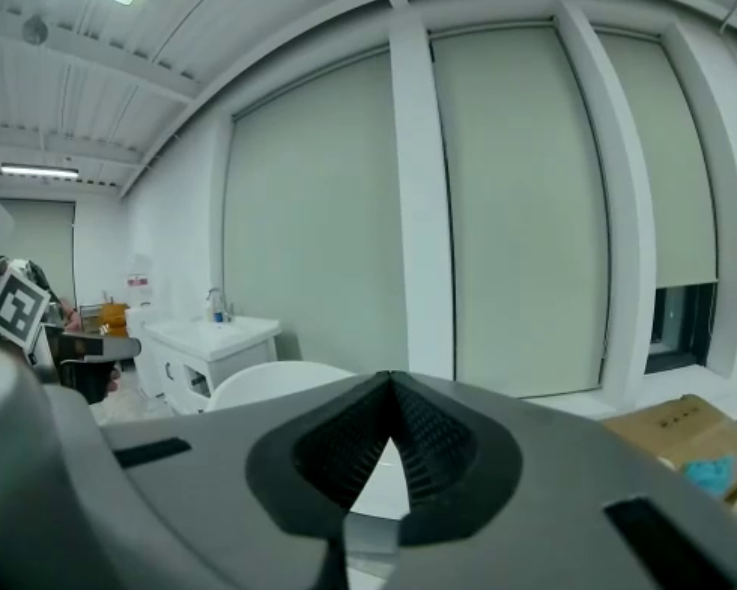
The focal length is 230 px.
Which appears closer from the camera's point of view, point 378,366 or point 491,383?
point 491,383

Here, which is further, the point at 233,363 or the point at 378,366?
the point at 378,366

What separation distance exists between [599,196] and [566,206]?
0.718 ft

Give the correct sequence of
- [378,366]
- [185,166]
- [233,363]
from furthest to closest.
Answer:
1. [185,166]
2. [378,366]
3. [233,363]

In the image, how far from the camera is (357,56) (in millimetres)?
1118

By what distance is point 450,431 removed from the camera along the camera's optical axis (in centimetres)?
7.4

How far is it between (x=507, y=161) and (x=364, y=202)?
843 mm

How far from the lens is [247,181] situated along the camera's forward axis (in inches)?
65.64

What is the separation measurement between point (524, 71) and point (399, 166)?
3.325ft

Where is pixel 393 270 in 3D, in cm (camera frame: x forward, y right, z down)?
(129.6, 14.1, -14.1)

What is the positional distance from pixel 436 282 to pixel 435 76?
1235 millimetres

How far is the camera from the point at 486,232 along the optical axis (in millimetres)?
1041

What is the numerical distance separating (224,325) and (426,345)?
4.568 ft

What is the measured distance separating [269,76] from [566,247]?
95.21 inches

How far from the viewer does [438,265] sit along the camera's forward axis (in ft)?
3.451

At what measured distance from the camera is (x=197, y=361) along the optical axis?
1105 mm

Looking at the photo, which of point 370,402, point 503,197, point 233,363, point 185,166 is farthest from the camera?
point 185,166

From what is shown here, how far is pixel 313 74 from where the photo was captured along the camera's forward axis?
50.30 inches

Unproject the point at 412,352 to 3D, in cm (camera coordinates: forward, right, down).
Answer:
(118.1, 22.8, 30.6)

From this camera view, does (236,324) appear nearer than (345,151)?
No

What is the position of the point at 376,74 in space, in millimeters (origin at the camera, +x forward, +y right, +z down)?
(1118, 21, -1462)

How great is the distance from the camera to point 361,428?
3.78 inches

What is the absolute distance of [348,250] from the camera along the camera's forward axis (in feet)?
4.561
